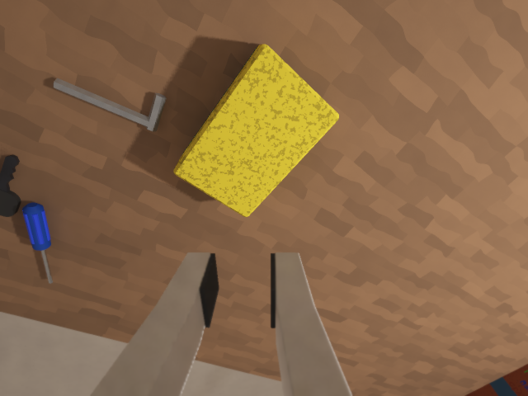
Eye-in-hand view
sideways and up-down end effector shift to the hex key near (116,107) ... 93 mm left / 48 mm up
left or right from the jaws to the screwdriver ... Left
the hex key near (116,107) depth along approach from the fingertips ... 102 mm
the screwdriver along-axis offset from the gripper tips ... 98 mm
